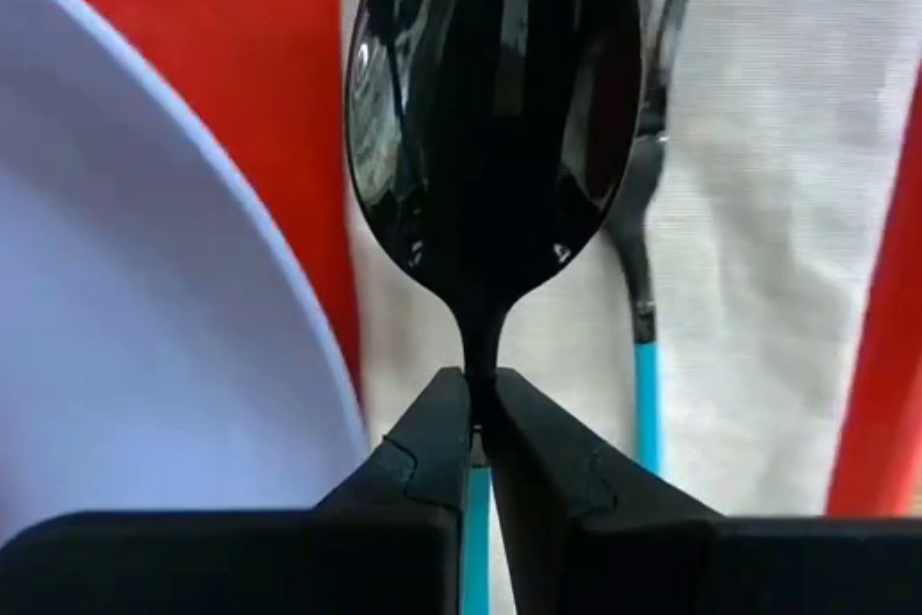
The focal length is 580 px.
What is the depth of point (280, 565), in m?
0.035
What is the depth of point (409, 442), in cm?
7.4
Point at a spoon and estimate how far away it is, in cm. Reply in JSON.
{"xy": [493, 82], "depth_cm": 8.9}
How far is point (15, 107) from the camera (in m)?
0.103
